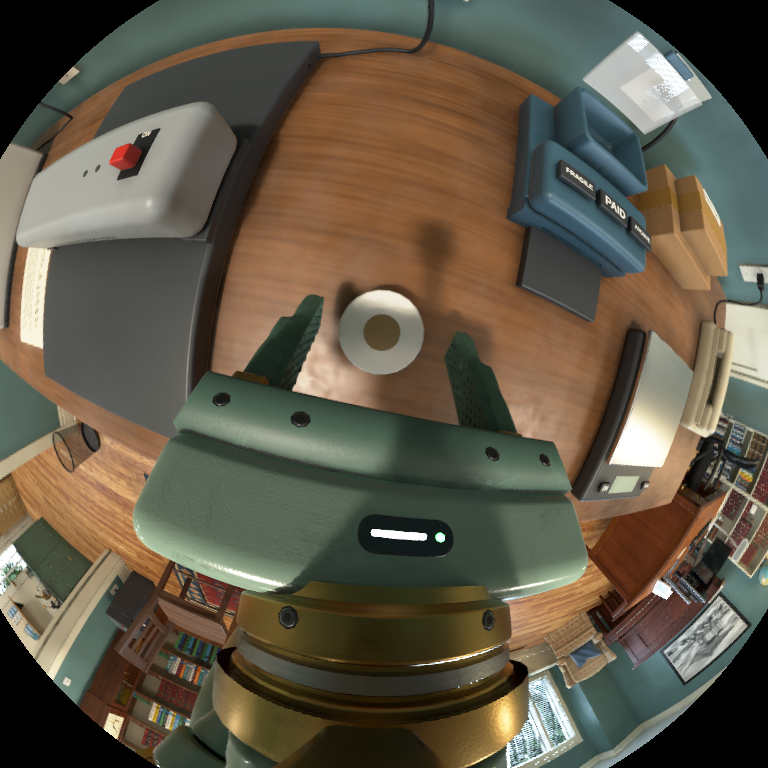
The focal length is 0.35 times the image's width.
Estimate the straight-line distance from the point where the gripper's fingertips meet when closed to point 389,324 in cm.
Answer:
2.1

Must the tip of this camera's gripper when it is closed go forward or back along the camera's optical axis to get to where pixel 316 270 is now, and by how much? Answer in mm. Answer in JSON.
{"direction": "forward", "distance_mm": 40}

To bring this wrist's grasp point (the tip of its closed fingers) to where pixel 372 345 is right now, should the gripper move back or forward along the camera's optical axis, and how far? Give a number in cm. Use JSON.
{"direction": "forward", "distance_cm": 2.2}

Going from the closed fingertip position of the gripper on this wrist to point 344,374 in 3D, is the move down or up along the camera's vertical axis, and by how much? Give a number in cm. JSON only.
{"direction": "down", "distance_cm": 2.4}

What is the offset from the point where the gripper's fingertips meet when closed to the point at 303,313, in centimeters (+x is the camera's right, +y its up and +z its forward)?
(-4.0, 0.1, -3.1)

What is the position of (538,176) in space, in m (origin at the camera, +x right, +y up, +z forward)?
(0.118, 0.158, 0.137)

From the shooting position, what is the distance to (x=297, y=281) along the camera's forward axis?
190mm

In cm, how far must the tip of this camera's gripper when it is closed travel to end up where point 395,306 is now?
2.6

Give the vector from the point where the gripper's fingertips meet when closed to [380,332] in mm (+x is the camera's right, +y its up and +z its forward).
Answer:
(-5, 1, 20)

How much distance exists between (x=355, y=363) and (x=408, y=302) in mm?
53

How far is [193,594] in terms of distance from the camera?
1330mm

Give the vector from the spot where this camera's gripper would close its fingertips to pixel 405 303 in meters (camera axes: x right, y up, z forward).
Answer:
(0.012, 0.020, 0.018)

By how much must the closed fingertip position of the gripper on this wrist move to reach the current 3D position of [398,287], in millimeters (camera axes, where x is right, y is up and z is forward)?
(9, 42, 48)

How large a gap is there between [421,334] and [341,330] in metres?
0.052

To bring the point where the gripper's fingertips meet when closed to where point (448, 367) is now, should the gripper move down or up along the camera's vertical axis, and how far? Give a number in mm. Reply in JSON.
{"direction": "down", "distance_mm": 23}

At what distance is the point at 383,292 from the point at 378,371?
52 mm

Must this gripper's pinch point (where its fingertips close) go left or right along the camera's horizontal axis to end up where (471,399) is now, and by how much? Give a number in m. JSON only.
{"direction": "right", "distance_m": 0.036}

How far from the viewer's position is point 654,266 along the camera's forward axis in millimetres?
208

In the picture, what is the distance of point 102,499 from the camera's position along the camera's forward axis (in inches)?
42.11

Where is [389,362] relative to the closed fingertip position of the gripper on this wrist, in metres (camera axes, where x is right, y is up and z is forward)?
(0.001, -0.018, 0.026)
